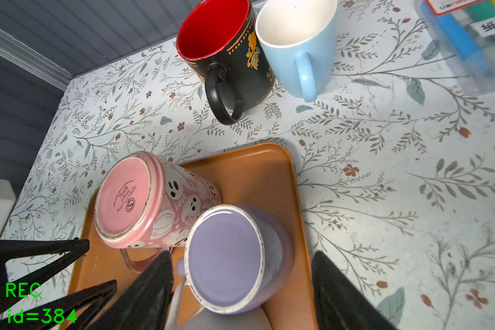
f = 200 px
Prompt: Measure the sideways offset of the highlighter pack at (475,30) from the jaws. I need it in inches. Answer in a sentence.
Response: The lateral move that lines the hand up with the highlighter pack at (475,30) is 9.6 inches right.

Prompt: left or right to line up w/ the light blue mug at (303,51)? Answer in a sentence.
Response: With the gripper as reference, the light blue mug at (303,51) sits to the right.

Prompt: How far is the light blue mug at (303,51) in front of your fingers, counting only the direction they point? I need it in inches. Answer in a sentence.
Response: The gripper's remaining advance to be level with the light blue mug at (303,51) is 5.9 inches.

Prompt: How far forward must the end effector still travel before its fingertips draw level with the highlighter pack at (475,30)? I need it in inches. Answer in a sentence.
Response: To be level with the highlighter pack at (475,30), the gripper must still advance 6.7 inches.

